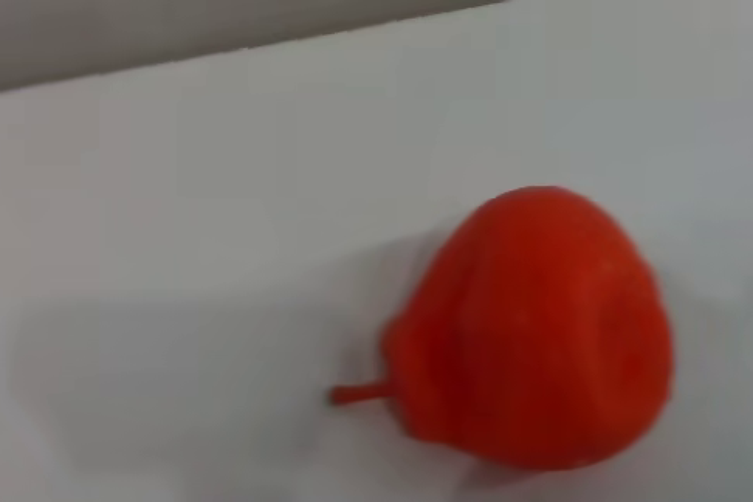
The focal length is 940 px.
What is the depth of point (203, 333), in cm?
29.4
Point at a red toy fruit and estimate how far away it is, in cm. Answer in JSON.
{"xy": [536, 329], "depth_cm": 25.1}
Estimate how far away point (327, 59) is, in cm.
34.7
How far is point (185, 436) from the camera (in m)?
0.280
